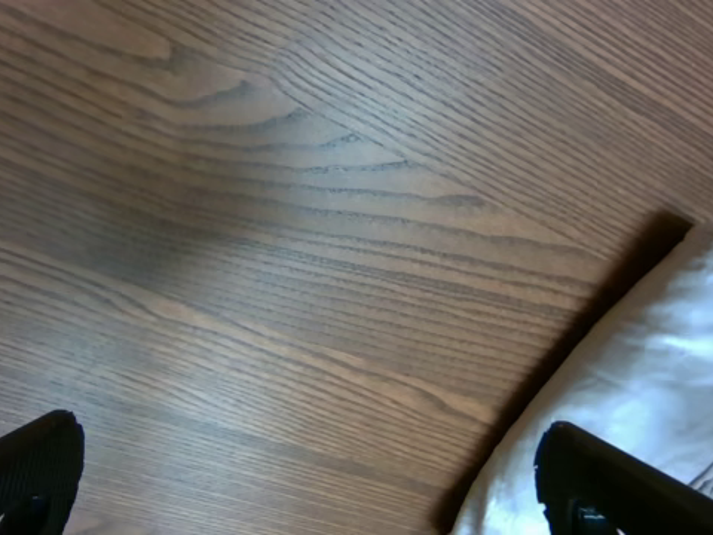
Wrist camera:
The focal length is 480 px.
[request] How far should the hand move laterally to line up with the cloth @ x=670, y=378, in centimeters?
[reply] Right by 22.7 centimeters
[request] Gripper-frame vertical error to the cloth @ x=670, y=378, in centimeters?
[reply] Down by 12.3 centimeters
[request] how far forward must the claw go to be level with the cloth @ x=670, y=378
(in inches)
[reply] 6.7 inches
